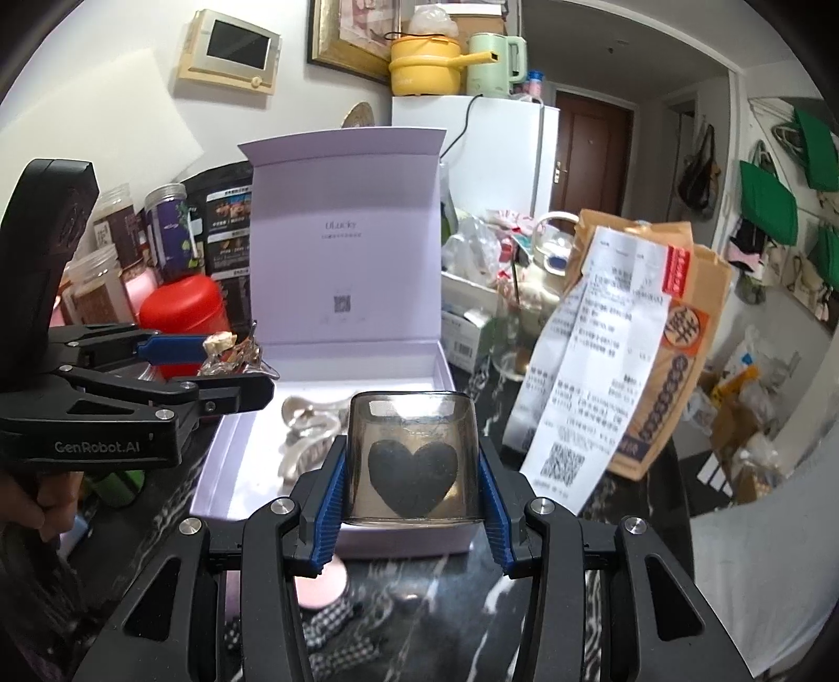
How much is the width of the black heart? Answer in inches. 1.0 inches
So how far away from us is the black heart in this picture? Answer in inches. 3.7 inches
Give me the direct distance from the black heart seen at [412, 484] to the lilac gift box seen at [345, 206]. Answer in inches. 12.6 inches
